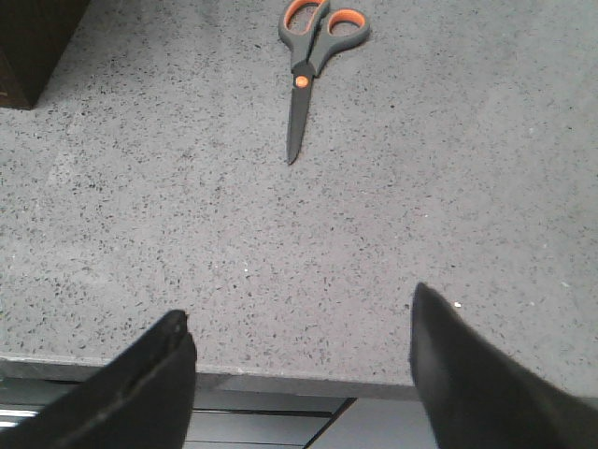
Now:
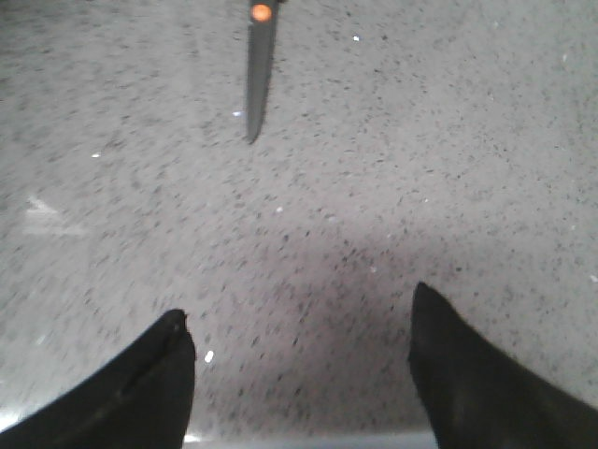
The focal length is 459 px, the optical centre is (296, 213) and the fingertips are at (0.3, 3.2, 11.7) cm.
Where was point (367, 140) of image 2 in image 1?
[379, 171]
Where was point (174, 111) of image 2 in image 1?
[233, 139]
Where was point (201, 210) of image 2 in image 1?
[250, 205]
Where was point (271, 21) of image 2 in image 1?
[308, 89]
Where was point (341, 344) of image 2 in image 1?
[357, 311]
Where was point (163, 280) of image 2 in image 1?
[217, 249]
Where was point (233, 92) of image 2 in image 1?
[278, 131]
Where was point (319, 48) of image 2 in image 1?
[343, 108]
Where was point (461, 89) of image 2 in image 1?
[451, 144]
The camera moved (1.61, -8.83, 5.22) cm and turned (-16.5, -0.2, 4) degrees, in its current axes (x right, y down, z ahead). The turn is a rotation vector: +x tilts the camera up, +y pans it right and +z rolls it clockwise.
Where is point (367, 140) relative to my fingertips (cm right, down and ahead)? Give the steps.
Same point in image 1: (379, 171)
Lens distortion: small
With the camera's turn undone = (379, 171) rotated by (16.5, 0.2, -4) degrees = (379, 24)
Disparity in y = 24 - 140 = -116 px
Pixels from centre = 24 - 213 = -189 px
Depth = (focal length * move down - pixels from centre * move ahead) / disparity = (459 * (-8.83) - (-189) * 5.22) / (-116) = (-4052.97 - (-986.58)) / (-116) = -3066.39 / (-116) = 26.4 cm
Right of the camera = (x - centre x) * depth / focal length = (367 - 296) * 26.4 / 459 = 4.1 cm
Down from the camera = (y - centre y) * depth / focal length = (140 - 213) * 26.4 / 459 = -4.2 cm
Offset = (right, down, depth) - fingertips = (4.1, -4.2, 26.4) - (0.3, 3.2, 11.7) = (3.8, -7.4, 14.7) cm
Between the fingers? no
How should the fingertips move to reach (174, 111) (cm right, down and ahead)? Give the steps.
Same point in image 1: (233, 139)
Lens distortion: small
With the camera's turn undone = (233, 139) rotated by (16.5, 0.2, -4) degrees = (218, -2)
Disparity in y = -2 - 111 = -113 px
Pixels from centre = -2 - 213 = -215 px
Depth = (focal length * move down - pixels from centre * move ahead) / disparity = (459 * (-8.83) - (-215) * 5.22) / (-113) = (-4052.97 - (-1122.3)) / (-113) = -2930.67 / (-113) = 25.9 cm
Right of the camera = (x - centre x) * depth / focal length = (174 - 296) * 25.9 / 459 = -6.9 cm
Down from the camera = (y - centre y) * depth / focal length = (111 - 213) * 25.9 / 459 = -5.8 cm
Offset = (right, down, depth) - fingertips = (-6.9, -5.8, 25.9) - (0.3, 3.2, 11.7) = (-7.2, -9.0, 14.2) cm
Between the fingers? no
